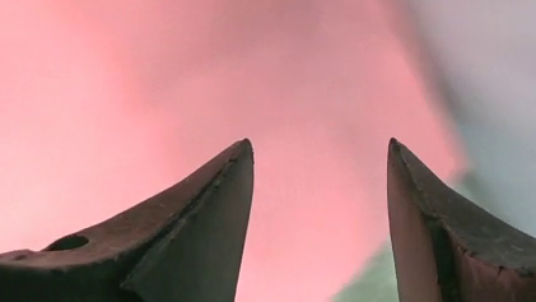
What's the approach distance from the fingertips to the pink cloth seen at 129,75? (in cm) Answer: Roughly 3.6 centimeters.
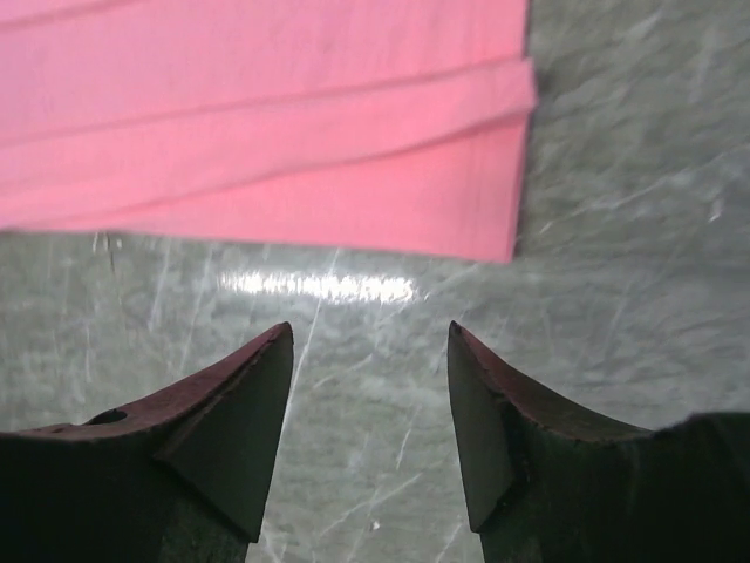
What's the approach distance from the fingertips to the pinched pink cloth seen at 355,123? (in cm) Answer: Roughly 12.6 centimeters.
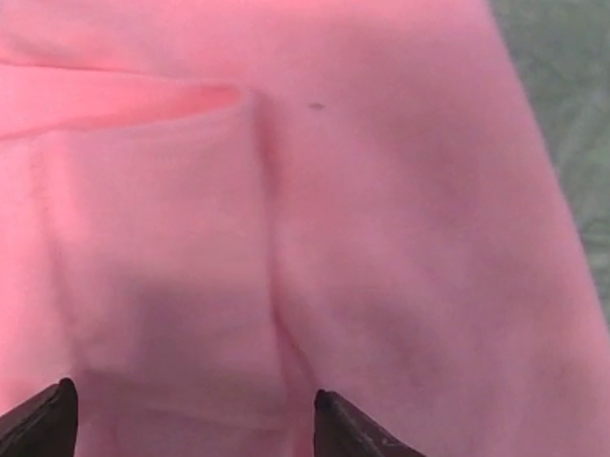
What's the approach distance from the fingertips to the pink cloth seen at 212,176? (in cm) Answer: Roughly 3.3 centimeters.
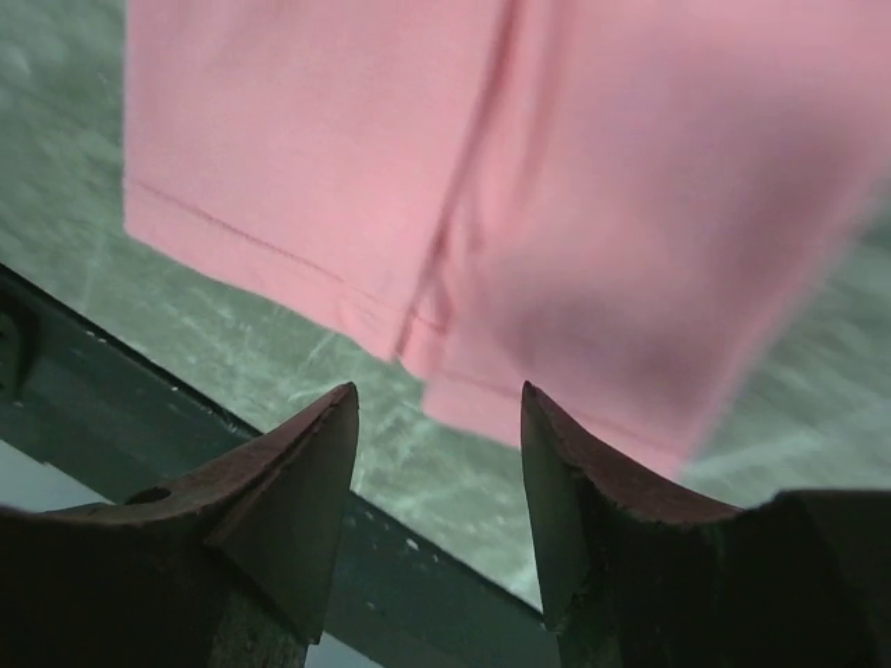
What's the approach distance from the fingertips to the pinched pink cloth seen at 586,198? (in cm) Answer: Roughly 5.5 centimeters.
